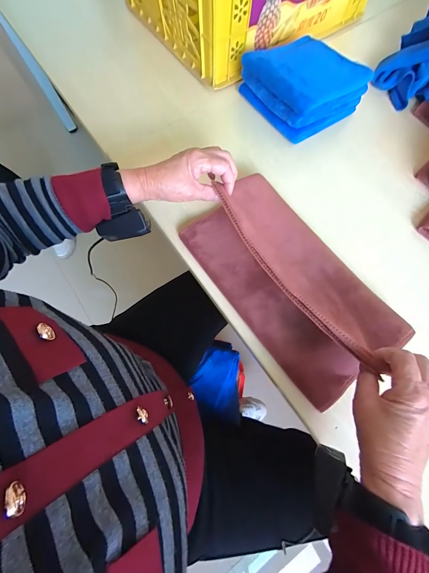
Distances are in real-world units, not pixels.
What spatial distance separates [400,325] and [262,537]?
386 mm

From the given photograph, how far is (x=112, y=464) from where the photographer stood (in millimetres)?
178

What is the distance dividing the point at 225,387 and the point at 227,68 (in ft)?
2.185

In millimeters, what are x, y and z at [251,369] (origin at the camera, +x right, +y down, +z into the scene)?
(158, 355, 1043)

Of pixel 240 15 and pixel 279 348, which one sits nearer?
pixel 279 348

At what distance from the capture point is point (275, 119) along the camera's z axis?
47.1cm

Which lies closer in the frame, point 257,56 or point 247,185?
point 247,185

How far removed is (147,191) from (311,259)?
0.831 ft

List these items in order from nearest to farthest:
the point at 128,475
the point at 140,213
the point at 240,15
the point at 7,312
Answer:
the point at 128,475
the point at 7,312
the point at 140,213
the point at 240,15

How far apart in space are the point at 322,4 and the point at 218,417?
0.893m

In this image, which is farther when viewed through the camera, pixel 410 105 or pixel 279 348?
pixel 410 105

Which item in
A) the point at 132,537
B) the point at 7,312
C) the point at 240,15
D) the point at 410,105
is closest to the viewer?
the point at 132,537

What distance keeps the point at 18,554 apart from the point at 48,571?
0.018 meters

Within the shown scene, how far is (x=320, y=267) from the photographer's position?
0.364 meters

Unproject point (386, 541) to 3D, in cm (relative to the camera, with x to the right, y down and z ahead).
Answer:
(13.3, 19.7, 18.8)

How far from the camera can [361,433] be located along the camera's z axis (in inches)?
9.38

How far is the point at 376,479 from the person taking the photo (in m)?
0.215

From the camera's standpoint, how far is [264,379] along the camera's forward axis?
40.12 inches

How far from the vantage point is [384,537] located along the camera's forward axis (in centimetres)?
19.0

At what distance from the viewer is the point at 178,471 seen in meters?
0.215

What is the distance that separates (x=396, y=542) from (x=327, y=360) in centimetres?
17.6

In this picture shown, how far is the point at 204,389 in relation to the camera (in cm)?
52.6

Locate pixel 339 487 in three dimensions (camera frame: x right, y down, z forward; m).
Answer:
(0.122, 0.196, 0.238)
